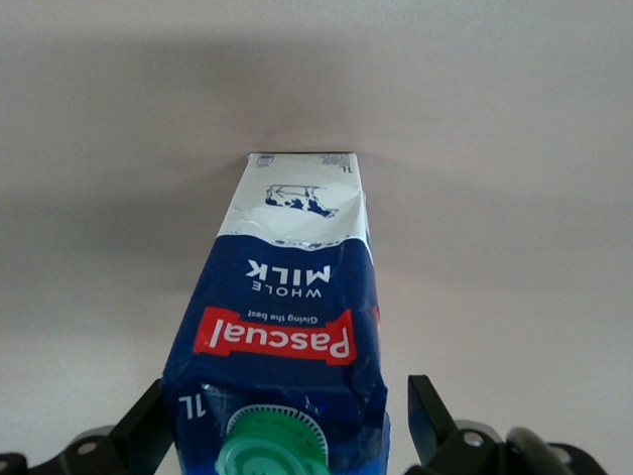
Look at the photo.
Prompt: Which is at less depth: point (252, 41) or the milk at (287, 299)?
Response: milk at (287, 299)

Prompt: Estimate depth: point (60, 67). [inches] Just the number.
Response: 9.6

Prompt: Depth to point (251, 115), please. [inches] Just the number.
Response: 10.2

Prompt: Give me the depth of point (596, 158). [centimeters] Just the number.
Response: 27.6

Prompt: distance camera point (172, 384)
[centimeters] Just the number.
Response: 11.7

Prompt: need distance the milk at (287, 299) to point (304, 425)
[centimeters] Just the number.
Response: 4.7

